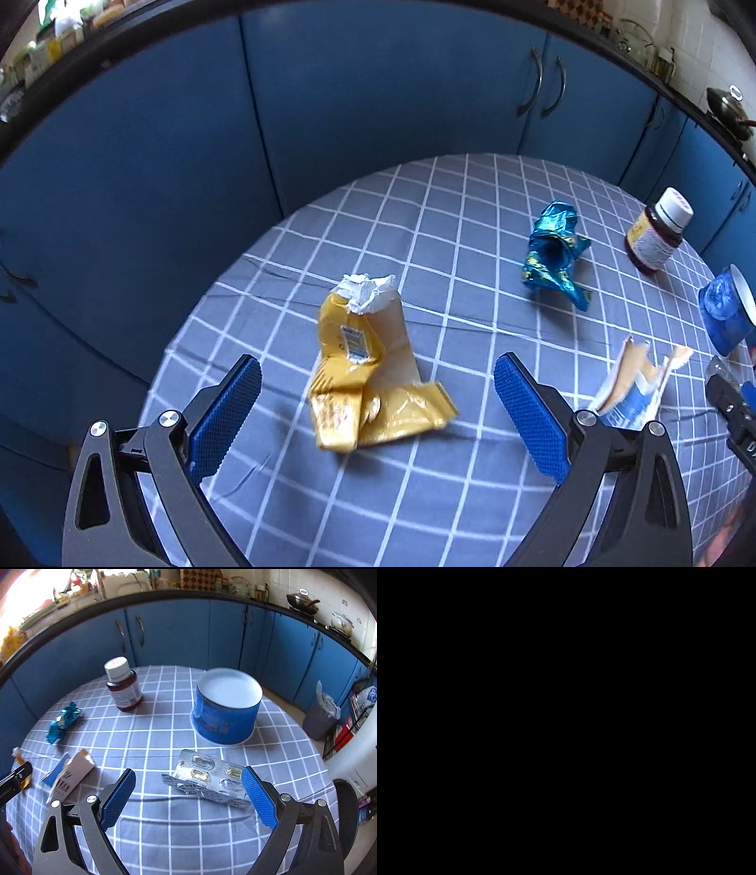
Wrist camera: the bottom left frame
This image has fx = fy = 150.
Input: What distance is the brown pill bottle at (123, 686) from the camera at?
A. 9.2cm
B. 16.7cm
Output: B
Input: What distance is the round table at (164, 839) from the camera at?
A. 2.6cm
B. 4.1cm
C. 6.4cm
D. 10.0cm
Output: D
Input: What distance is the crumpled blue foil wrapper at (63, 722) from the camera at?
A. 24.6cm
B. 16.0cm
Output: B
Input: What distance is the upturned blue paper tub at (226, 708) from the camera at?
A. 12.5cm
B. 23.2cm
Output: A
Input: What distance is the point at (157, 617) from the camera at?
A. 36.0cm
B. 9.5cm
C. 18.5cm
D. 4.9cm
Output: A
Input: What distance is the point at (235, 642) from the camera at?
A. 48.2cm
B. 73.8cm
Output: B
